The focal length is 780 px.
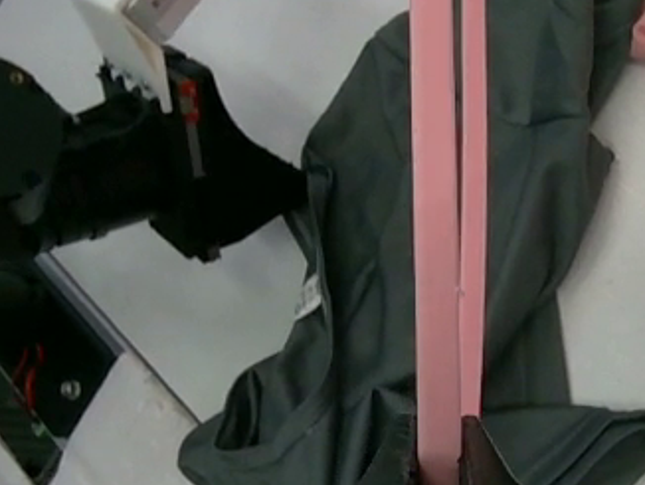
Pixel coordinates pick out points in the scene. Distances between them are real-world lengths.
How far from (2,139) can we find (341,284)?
0.624ft

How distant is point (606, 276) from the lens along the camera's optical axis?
384 millimetres

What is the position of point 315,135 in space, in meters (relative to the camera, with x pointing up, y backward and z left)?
(0.066, -0.499, 0.003)

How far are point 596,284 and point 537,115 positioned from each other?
0.311 feet

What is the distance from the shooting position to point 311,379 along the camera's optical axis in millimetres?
407

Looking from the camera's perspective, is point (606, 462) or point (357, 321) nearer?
point (606, 462)

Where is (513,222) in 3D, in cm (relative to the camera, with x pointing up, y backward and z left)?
(1.0, -38.6, -9.6)

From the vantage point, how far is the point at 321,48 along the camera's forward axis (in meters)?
0.526

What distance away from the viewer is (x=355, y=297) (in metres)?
0.432

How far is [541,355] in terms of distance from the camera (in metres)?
0.389

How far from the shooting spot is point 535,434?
1.232ft

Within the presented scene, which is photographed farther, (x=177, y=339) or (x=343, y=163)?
(x=177, y=339)

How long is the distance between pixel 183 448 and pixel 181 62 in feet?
0.702

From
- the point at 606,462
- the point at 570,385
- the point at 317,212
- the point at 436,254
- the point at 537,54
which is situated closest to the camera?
the point at 436,254

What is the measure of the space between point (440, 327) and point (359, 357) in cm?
29.0

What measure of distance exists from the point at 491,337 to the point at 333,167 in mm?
160

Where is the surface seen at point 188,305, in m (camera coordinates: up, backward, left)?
(-0.043, -0.535, 0.087)

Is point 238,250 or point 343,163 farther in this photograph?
point 238,250

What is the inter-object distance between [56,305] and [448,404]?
0.513m

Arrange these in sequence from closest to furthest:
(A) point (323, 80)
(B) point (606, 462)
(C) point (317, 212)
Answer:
(B) point (606, 462), (C) point (317, 212), (A) point (323, 80)

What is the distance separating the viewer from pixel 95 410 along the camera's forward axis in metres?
0.548

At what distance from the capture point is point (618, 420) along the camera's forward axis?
0.348 metres

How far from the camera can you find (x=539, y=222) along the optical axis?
38.2 centimetres
